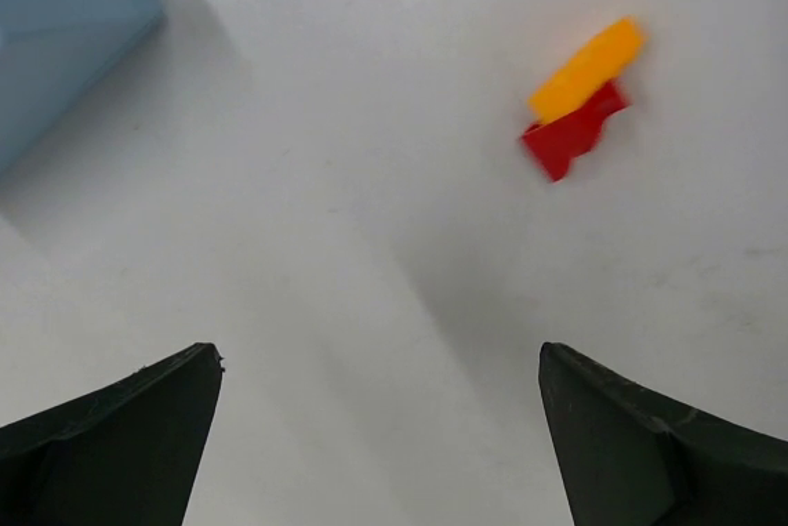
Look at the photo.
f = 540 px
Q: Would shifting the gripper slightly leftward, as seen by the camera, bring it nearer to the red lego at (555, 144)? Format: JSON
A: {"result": "no"}
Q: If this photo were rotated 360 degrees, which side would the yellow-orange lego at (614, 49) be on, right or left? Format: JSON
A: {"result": "right"}
